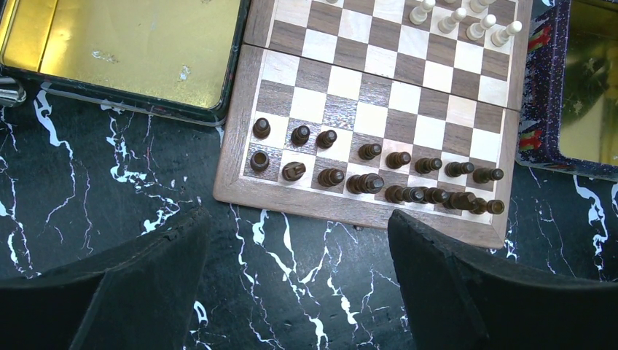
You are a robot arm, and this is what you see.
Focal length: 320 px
<question>What's the distance to the spot at column 584, row 115 from the camera position?
A. 0.809 m
B. 0.540 m
C. 0.360 m</question>
<answer>C. 0.360 m</answer>
<question>How far off is the spot at column 149, row 277 from the spot at column 275, row 241?
A. 1.150 m
B. 0.217 m
C. 0.660 m
D. 0.379 m</question>
<answer>B. 0.217 m</answer>
<question>Which is farther from the spot the photo was taken from, the spot at column 19, row 256 or the spot at column 149, row 277?
A. the spot at column 149, row 277
B. the spot at column 19, row 256</question>
<answer>B. the spot at column 19, row 256</answer>
<question>0.11 m — is the spot at column 249, row 142 closer than that to the camera?
A. No
B. Yes</question>
<answer>A. No</answer>
<question>The spot at column 393, row 59 and the spot at column 19, row 256: distance?
A. 0.183 m
B. 0.383 m
C. 0.802 m
D. 1.681 m</question>
<answer>B. 0.383 m</answer>
<question>I want to know how far the spot at column 584, row 115 is from the spot at column 249, row 142.
A. 0.188 m
B. 1.595 m
C. 0.783 m
D. 0.384 m</question>
<answer>D. 0.384 m</answer>
<question>Looking at this photo, what's the depth of the spot at column 393, row 59?
A. 0.074 m
B. 0.621 m
C. 0.151 m
D. 0.306 m</question>
<answer>D. 0.306 m</answer>
